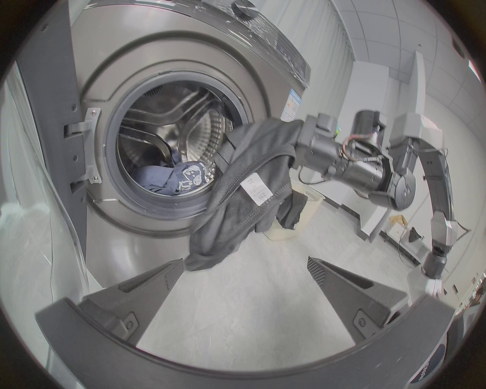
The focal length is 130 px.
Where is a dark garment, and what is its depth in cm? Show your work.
Pixel: (292, 206)
Opposite edges: (283, 227), (298, 191)
Size in the image = sqrt((298 - 283)^2 + (227 - 191)^2) = 39 px
Physical size: about 21.0 cm
Depth = focal length * physical size / size in the image = 130 * 21.0 / 39 = 70.0 cm
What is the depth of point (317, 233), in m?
1.103
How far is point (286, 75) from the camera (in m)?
0.271
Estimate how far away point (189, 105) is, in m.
0.433
